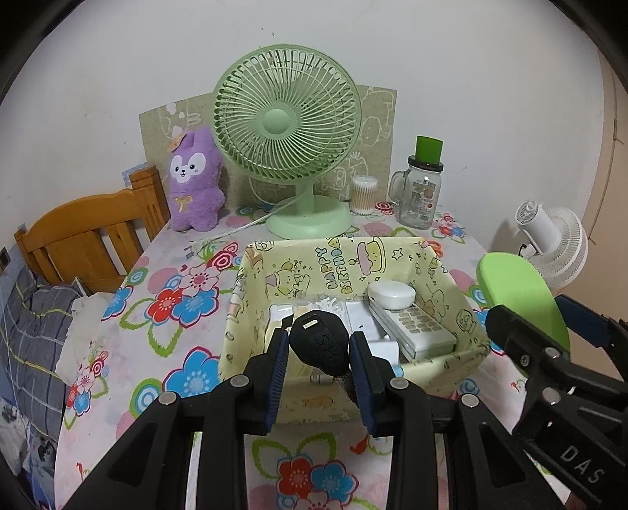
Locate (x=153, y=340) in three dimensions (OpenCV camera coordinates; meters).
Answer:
(-0.216, 0.087, 0.258)

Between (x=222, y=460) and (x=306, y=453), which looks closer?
(x=222, y=460)

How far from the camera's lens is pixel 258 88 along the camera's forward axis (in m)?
0.23

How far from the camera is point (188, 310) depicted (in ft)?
0.99

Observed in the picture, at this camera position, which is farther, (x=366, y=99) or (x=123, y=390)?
(x=366, y=99)

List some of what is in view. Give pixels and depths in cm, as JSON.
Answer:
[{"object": "purple plush toy", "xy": [194, 181], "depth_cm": 41.1}, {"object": "black key fob", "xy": [320, 341], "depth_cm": 12.2}, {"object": "worktop", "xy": [149, 345], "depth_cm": 25.1}, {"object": "round white case", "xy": [391, 292], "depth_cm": 24.0}, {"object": "green desk fan", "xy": [287, 126], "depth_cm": 26.4}, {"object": "white remote control", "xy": [412, 326], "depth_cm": 20.9}]

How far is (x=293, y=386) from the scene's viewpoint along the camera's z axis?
0.13m

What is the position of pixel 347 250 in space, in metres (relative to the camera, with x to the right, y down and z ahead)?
(0.032, -0.026, 0.253)

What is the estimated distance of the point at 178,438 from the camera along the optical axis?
50 mm

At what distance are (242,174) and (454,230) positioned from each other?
495 mm

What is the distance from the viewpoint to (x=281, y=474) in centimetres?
15.5

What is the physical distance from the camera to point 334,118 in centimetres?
26.0

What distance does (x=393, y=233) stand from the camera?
0.45m

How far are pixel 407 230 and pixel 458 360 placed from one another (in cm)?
36.4

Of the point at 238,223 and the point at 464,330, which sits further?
the point at 238,223

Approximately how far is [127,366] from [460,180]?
80.6 centimetres

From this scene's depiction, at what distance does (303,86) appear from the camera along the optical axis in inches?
9.16

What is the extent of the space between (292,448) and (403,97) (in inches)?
25.15
